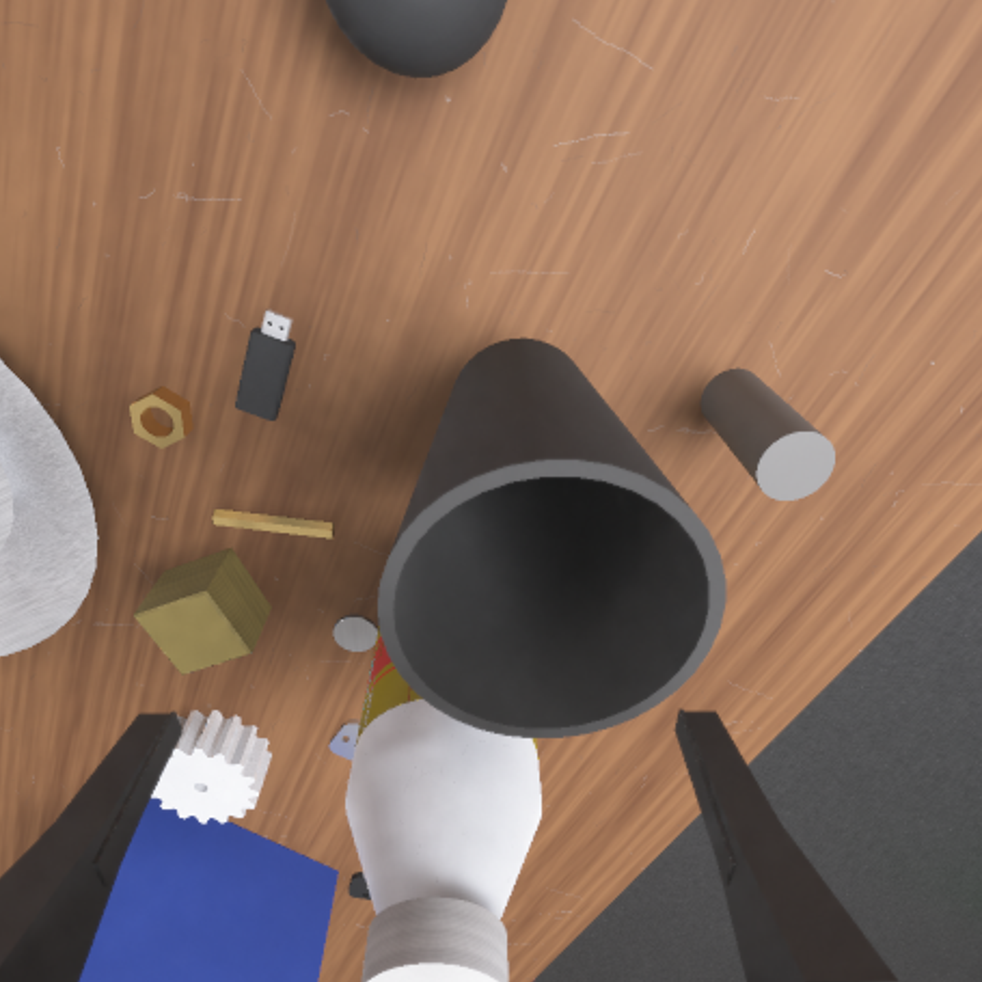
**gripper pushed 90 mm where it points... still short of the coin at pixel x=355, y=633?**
yes

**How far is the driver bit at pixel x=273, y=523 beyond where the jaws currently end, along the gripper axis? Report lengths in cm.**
12.3 cm from the fingertips.

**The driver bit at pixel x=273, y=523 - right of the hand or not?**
no

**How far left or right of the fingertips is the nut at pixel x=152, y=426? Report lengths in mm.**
98 mm left, approximately.

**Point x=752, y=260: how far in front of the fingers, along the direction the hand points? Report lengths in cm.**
12.9 cm in the pointing direction.

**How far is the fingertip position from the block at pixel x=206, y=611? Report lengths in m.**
0.139 m from the fingertips.

